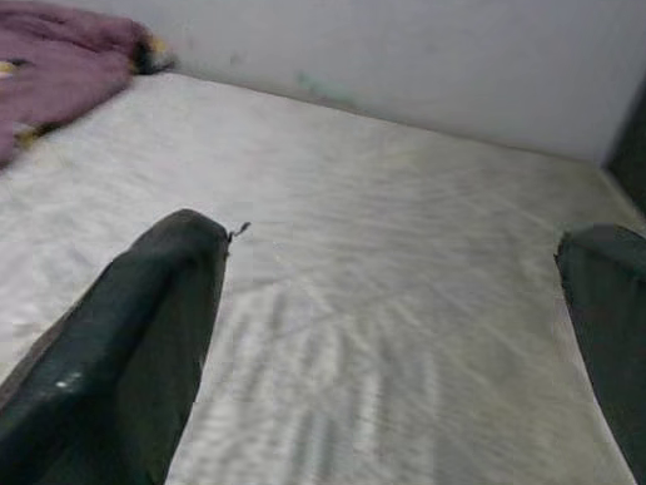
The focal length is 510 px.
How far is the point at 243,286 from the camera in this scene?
70.3 cm

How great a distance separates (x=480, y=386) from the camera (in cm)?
62.1

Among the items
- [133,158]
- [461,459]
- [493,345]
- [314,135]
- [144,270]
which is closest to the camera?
[144,270]

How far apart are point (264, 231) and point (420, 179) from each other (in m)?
0.398

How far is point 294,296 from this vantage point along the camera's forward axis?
2.303 ft

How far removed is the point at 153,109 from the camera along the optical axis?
1.129 meters

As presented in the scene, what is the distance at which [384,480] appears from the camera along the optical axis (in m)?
0.505

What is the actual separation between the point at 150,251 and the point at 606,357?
7.6 centimetres

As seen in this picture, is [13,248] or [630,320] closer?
[630,320]

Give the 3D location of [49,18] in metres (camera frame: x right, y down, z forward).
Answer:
(-0.666, -0.548, 1.256)

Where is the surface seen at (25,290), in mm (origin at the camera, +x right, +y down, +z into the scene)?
(-358, 57, 641)

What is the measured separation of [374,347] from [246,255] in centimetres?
24.1

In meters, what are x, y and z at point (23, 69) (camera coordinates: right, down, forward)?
(-0.638, -0.370, 1.107)

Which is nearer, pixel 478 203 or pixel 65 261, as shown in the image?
pixel 65 261

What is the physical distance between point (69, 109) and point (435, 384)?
2.831 feet

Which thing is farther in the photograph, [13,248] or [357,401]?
[13,248]

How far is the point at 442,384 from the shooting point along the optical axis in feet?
2.019

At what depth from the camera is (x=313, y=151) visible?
1.088m

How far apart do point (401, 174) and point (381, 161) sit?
0.068 metres

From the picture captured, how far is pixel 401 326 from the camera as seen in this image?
685 mm

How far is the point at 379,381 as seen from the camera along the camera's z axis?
60.4cm

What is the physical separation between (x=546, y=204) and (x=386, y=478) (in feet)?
2.479

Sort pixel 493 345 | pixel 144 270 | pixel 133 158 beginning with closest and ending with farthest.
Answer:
pixel 144 270, pixel 493 345, pixel 133 158
